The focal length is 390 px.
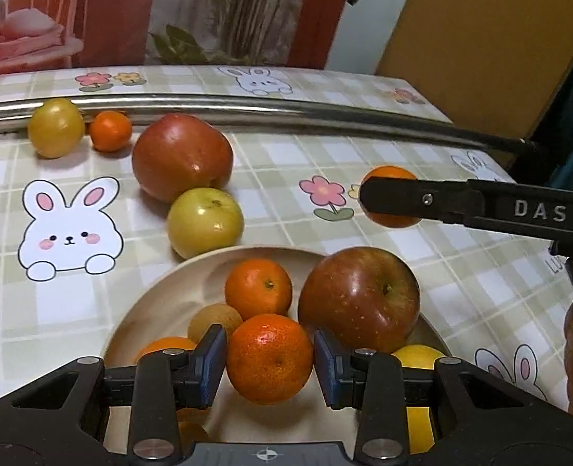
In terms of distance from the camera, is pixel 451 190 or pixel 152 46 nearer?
pixel 451 190

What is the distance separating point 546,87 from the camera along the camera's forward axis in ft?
1.773

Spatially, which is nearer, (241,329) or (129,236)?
(241,329)

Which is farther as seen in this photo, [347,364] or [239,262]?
[239,262]

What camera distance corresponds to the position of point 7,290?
184 millimetres

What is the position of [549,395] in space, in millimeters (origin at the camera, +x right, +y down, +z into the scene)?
(216, 129, 243)

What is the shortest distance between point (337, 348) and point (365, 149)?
0.324m

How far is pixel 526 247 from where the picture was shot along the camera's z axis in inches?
14.83

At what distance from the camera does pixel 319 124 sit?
39.6 cm

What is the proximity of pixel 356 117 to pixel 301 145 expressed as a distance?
0.081 meters

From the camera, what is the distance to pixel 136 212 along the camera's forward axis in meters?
0.257

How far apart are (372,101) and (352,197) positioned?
0.247 m

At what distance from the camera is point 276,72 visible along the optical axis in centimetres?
50.7

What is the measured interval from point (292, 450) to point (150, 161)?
8.32 inches

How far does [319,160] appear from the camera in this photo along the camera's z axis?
1.205ft

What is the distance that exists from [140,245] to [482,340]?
0.847 ft

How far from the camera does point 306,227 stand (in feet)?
0.971

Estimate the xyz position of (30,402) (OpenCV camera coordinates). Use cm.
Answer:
(-6.0, 4.0, 7.0)

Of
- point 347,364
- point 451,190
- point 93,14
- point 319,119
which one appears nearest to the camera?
point 347,364

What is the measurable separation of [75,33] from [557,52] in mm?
807

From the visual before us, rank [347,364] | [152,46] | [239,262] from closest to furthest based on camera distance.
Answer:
[347,364]
[239,262]
[152,46]

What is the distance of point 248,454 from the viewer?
0.195 ft

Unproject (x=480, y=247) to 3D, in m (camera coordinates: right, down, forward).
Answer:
(0.190, 0.013, 0.347)
